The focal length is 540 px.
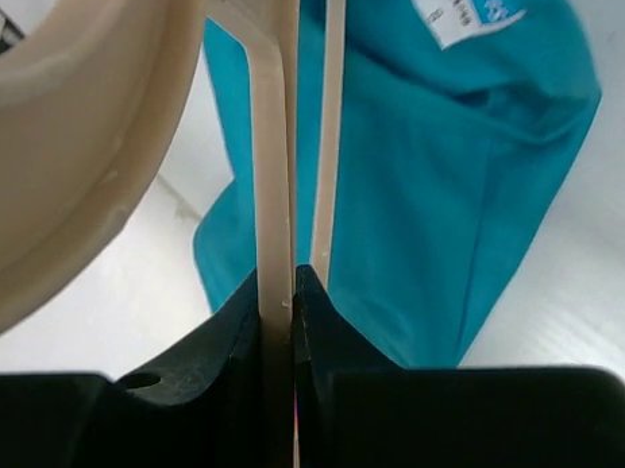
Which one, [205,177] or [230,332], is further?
[205,177]

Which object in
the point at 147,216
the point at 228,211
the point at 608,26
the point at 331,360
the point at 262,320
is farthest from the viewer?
the point at 147,216

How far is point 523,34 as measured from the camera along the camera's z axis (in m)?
0.210

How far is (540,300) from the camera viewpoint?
0.230 metres

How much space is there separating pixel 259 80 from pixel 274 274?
0.127 feet

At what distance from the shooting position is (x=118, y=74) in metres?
0.068

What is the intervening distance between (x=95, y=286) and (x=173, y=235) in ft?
0.348

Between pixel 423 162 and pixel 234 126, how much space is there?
11.2 centimetres

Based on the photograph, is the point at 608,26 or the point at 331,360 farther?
the point at 608,26

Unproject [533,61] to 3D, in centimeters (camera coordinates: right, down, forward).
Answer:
(8.8, -6.9, 20.9)

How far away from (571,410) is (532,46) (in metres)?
0.209

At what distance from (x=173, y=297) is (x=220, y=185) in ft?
0.298

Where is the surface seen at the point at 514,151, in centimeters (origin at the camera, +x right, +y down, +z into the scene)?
(8.3, -3.4, 21.8)

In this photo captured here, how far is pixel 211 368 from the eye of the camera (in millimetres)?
79

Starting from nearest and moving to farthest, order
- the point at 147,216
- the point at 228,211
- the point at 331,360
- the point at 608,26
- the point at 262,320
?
the point at 331,360 < the point at 262,320 < the point at 608,26 < the point at 228,211 < the point at 147,216

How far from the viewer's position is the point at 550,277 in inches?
8.94

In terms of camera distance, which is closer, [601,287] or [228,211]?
[601,287]

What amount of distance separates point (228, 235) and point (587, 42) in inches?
7.85

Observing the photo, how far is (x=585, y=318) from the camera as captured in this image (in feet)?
0.726

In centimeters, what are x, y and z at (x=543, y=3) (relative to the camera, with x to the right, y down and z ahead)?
(9.1, -9.1, 20.7)

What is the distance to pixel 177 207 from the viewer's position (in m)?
0.356

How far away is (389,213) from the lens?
24.2 centimetres

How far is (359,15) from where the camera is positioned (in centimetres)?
23.2
